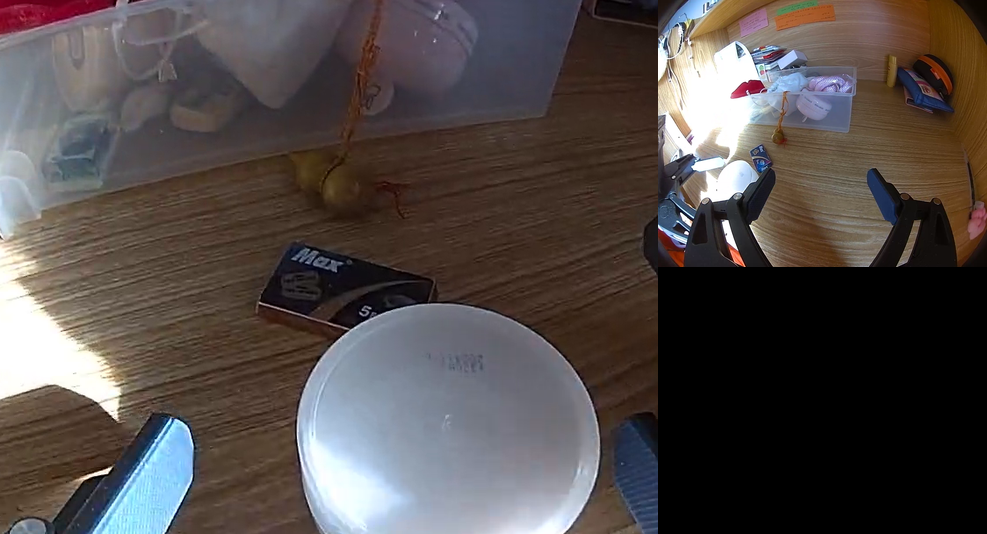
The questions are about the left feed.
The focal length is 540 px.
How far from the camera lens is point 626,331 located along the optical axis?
0.15 m

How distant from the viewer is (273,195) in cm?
20.0

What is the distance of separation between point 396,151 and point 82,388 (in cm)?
15.0

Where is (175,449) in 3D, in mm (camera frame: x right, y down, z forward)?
(-32, 37, 104)

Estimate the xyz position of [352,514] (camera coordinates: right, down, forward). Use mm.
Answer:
(3, 45, 91)

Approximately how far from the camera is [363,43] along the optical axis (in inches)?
7.32

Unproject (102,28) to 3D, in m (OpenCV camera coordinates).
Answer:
(-0.074, -0.075, 0.150)

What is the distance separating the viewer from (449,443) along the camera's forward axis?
9.8cm

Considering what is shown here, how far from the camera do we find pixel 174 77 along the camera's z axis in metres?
0.17

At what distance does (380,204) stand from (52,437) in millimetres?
136

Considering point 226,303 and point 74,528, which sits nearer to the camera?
point 74,528

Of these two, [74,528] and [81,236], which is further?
[81,236]

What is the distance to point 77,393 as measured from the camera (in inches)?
5.65

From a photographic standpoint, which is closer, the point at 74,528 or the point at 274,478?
the point at 74,528

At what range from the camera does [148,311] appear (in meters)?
0.16

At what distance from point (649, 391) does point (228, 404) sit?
0.402ft

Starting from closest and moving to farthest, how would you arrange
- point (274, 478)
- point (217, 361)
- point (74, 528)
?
point (74, 528), point (274, 478), point (217, 361)

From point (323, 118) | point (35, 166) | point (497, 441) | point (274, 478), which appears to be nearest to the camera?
point (497, 441)

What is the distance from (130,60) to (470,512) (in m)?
0.16

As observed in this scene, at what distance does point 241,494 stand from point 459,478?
5.8 centimetres

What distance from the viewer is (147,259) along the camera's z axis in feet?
0.59

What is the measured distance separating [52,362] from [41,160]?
7.5cm

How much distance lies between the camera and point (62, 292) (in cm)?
16.9
